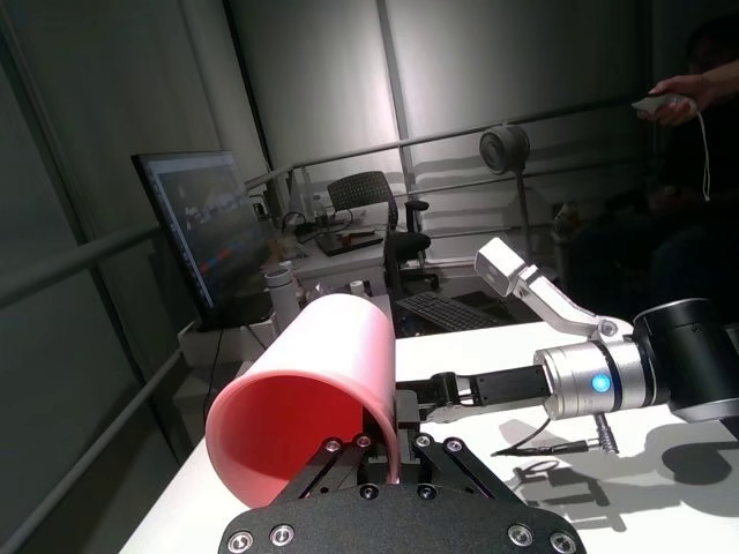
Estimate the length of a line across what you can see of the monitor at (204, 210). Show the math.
Physical size: about 35.3 cm
Opposite edges: (180, 154), (238, 289)
Apparent size = sqrt((238 - 180)^2 + (289 - 154)^2) = 147 px
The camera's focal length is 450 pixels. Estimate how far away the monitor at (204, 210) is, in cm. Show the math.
Distance from the camera = focal length * physical size / apparent size = 450 * 35.3 / 147 = 108.1 cm
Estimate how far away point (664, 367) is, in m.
0.34
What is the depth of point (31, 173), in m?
1.07
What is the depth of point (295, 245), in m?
1.75
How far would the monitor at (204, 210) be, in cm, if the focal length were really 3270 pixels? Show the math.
Distance from the camera = focal length * physical size / apparent size = 3270 * 35.3 / 147 = 785.2 cm
